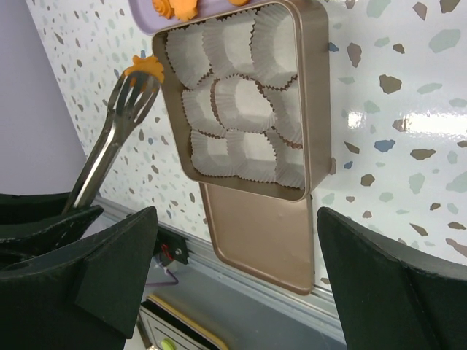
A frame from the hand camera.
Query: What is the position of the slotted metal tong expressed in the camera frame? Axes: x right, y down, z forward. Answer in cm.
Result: -11.1, -9.0, 30.3
